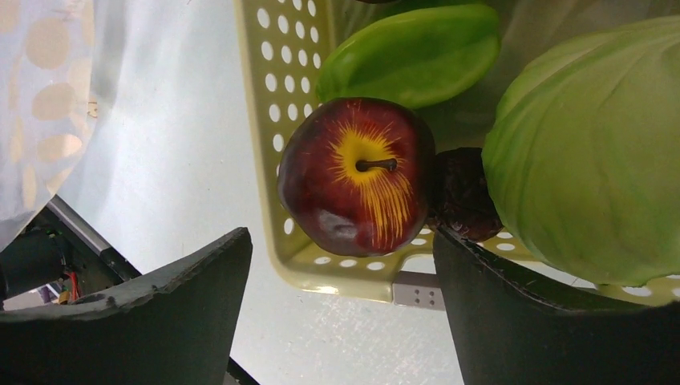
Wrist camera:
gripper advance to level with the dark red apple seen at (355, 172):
1.1 cm
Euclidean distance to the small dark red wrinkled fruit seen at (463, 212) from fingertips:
6.6 cm
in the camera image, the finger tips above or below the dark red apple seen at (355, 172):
below
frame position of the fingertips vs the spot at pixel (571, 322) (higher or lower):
higher
